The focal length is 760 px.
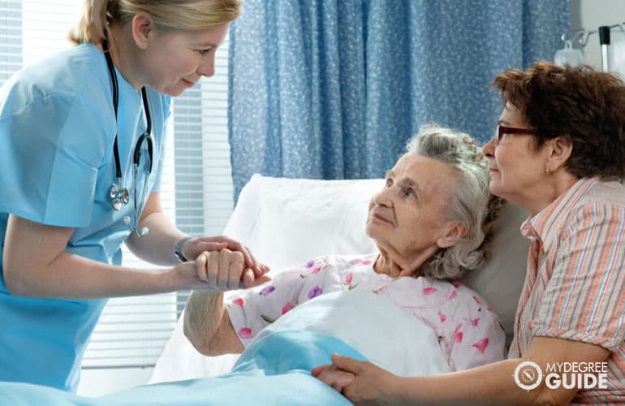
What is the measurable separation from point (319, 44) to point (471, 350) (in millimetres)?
1761

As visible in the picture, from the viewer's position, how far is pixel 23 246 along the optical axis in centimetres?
139

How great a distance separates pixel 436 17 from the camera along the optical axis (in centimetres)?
324

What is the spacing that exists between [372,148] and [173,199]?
89 cm

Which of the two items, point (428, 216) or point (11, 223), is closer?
point (11, 223)

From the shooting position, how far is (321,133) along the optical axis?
10.4 feet

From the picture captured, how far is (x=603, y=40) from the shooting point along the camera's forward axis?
2.50m

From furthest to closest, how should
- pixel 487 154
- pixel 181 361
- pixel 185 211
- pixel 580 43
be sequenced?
pixel 185 211
pixel 580 43
pixel 181 361
pixel 487 154

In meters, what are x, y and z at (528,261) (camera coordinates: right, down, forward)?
(0.46, 0.12, 1.62)

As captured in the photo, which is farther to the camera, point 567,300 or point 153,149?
point 153,149

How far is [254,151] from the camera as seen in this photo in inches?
121

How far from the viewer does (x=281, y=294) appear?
1.98 metres

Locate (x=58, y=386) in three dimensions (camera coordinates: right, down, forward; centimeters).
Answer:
(-55, 39, 163)

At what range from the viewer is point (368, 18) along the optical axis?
317 centimetres

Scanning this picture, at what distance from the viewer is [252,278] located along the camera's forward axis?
147 centimetres

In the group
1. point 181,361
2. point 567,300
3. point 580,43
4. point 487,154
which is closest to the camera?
point 567,300

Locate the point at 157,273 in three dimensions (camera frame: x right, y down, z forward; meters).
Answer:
(-0.29, 0.13, 1.44)

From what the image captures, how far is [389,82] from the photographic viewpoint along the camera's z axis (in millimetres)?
3197

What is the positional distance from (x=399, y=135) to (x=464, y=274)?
4.45 feet

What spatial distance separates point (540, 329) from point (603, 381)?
0.15m

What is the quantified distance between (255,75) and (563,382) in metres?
2.04

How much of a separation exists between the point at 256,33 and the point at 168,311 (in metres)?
1.23

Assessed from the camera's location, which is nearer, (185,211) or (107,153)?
(107,153)
